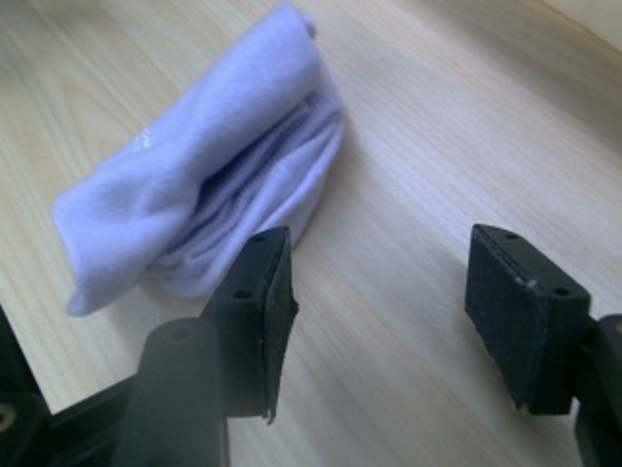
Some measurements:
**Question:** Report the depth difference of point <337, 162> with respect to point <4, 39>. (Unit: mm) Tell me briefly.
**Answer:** -76 mm, approximately.

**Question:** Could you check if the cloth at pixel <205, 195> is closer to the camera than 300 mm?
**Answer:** yep

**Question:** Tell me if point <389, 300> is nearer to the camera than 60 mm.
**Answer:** nope

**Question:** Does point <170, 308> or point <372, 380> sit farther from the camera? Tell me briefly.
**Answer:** Farther: point <170, 308>

